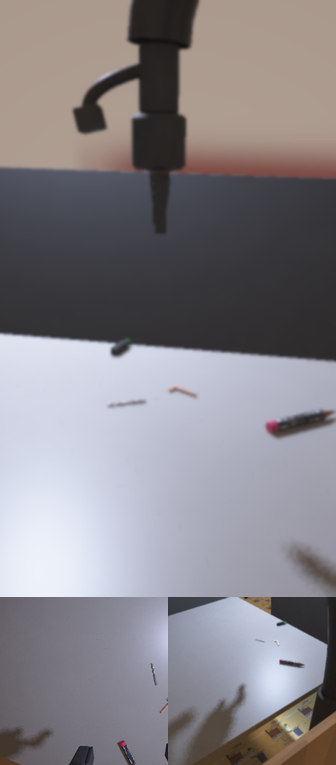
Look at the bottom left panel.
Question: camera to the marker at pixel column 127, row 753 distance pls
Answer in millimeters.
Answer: The camera is 348 millimetres from the marker at pixel column 127, row 753.

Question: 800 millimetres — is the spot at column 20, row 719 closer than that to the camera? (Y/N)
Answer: Y

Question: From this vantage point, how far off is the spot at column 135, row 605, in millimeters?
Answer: Maybe 309 millimetres.

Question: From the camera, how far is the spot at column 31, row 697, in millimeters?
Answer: Roughly 398 millimetres from the viewpoint.

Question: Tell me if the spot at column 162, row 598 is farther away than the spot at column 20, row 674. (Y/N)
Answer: N

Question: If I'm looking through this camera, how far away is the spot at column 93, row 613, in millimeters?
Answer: 332 millimetres from the camera.

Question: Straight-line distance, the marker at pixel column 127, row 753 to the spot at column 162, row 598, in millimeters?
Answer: I'd say 412 millimetres.

